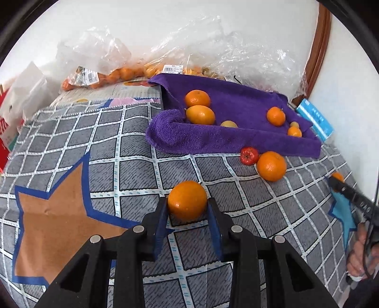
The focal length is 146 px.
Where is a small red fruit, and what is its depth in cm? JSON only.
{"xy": [249, 155], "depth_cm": 16.4}
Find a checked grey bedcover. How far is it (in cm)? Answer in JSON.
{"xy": [132, 166], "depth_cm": 13.7}
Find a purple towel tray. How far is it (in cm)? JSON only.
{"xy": [236, 142], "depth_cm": 16.6}
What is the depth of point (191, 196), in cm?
10.5
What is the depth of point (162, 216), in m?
0.091
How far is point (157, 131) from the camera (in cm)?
14.7
